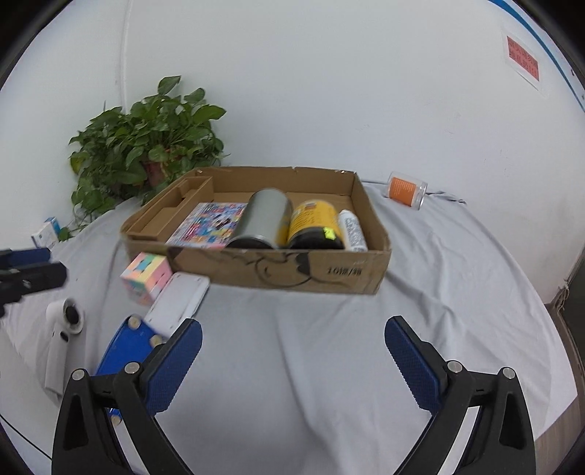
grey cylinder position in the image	(261, 221)
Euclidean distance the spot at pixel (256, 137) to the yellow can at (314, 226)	493 mm
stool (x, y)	not found
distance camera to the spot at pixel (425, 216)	561 mm
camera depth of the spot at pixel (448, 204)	658 mm
